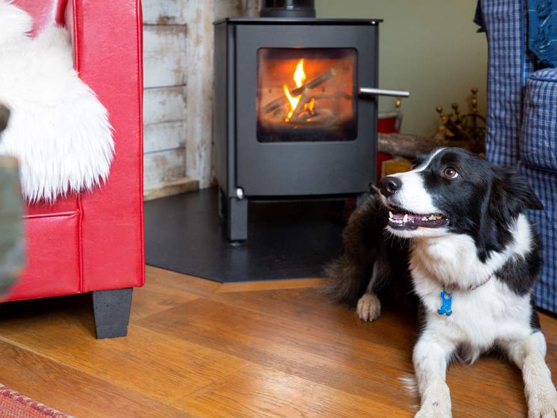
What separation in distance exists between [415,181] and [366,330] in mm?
525

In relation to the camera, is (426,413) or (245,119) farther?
(245,119)

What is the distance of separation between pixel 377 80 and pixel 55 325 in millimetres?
1380

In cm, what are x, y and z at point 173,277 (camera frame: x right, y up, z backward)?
(-32, -21, -222)

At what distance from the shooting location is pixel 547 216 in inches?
73.7

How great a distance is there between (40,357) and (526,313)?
1075 millimetres

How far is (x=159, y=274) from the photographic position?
2.24 m

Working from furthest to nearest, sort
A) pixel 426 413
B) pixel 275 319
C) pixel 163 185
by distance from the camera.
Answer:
pixel 163 185, pixel 275 319, pixel 426 413

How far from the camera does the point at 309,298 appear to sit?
2071 mm

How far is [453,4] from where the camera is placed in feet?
10.4

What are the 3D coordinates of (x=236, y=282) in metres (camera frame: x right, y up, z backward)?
(-0.13, -0.22, -2.19)

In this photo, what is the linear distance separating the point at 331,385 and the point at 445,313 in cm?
29

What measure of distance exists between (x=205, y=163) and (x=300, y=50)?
3.69 ft

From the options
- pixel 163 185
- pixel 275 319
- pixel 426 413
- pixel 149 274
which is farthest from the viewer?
pixel 163 185

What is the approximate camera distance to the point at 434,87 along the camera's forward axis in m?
3.29

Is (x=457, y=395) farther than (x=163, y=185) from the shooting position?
No

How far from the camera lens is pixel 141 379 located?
1.52m

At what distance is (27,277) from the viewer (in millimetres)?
1566

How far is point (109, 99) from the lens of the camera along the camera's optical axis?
159cm

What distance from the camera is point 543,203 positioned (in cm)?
188

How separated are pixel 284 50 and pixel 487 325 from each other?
1321mm

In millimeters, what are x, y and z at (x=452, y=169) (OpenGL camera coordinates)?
(362, 82, -1497)

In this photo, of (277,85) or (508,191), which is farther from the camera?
(277,85)
